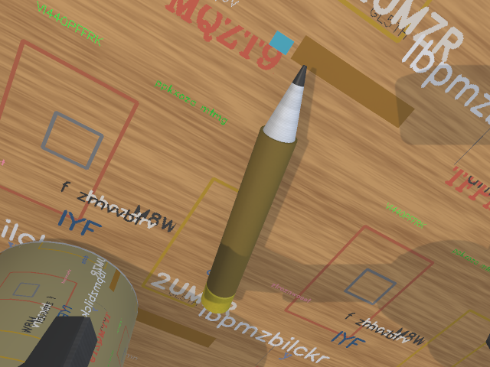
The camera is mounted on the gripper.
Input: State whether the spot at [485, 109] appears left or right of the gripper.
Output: right
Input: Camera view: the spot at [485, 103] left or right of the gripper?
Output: right
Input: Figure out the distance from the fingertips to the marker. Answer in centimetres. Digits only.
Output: 5.8
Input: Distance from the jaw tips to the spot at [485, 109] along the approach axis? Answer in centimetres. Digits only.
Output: 7.5
